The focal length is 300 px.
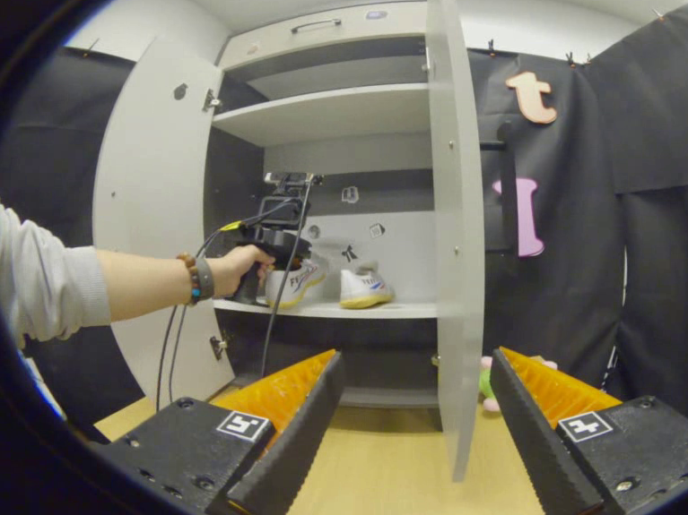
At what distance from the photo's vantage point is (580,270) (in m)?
0.773

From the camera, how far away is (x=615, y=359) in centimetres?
70.8

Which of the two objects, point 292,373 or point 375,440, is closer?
point 292,373

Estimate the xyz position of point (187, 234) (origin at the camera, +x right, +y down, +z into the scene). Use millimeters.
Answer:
(-318, -46, 510)

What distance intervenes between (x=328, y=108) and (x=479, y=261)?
1.675ft

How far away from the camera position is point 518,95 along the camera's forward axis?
2.578ft

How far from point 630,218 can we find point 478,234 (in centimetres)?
101.3

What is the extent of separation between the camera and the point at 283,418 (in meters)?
0.090

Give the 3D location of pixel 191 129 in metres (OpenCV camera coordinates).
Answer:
(-0.340, -0.285, 0.482)

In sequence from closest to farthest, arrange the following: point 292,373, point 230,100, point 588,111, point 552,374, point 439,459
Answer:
point 552,374, point 292,373, point 439,459, point 230,100, point 588,111

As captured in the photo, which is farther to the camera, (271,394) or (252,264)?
(252,264)

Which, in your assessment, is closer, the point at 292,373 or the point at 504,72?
the point at 292,373

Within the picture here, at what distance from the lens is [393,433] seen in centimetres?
50.1

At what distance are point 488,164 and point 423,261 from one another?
0.511 m

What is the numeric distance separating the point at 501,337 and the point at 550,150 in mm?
817

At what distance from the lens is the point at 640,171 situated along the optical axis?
52.3 cm

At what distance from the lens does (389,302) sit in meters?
0.608

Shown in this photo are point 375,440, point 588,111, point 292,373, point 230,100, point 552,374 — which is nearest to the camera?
point 552,374

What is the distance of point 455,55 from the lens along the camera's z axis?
17.2 centimetres

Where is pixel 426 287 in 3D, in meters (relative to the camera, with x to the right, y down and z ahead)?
(0.211, 0.089, 0.719)

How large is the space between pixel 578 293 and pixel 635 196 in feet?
1.550

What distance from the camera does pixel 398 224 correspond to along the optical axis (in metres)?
0.723

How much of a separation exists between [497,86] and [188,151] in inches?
42.85
